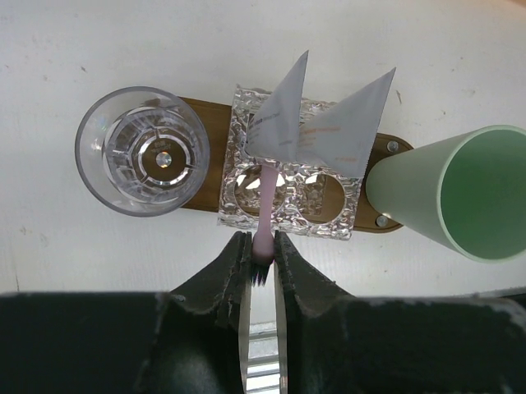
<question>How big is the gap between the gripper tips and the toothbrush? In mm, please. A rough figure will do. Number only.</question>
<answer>14</answer>
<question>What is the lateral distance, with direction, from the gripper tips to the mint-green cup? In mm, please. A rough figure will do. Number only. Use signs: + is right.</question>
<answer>168</answer>
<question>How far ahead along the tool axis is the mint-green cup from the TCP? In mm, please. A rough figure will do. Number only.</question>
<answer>108</answer>
